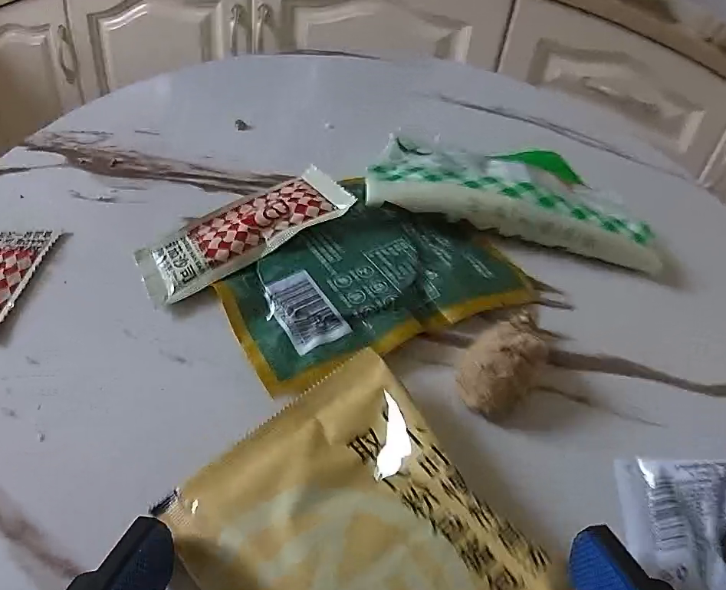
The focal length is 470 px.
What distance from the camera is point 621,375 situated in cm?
18.8

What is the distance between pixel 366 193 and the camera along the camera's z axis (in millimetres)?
232

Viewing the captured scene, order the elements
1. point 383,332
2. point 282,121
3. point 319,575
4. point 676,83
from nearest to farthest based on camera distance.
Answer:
1. point 319,575
2. point 383,332
3. point 282,121
4. point 676,83

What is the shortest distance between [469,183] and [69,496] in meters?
0.217

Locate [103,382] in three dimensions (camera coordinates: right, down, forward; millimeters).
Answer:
(-99, 30, 163)

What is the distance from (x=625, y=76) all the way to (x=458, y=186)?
0.626 meters

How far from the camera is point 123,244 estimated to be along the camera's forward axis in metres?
0.214

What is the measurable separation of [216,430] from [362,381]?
0.053 meters

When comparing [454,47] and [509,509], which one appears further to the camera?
[454,47]

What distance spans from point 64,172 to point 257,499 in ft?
0.808

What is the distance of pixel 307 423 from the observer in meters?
0.149

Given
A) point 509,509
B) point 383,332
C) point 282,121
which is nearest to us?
point 509,509

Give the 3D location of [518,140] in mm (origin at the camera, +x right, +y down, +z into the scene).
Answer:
(109, -115, 323)

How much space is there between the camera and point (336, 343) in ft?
0.579

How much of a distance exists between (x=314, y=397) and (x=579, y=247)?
15.8 centimetres

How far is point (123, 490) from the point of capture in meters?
0.136

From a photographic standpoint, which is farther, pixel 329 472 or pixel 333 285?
pixel 333 285

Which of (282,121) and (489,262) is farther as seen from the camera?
(282,121)

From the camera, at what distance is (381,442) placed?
5.78 inches

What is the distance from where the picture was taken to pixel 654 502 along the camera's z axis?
14.4cm

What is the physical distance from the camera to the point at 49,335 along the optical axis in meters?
0.175

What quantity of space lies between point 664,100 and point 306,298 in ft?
2.476

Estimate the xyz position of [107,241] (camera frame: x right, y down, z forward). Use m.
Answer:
(-0.125, -0.031, 0.215)
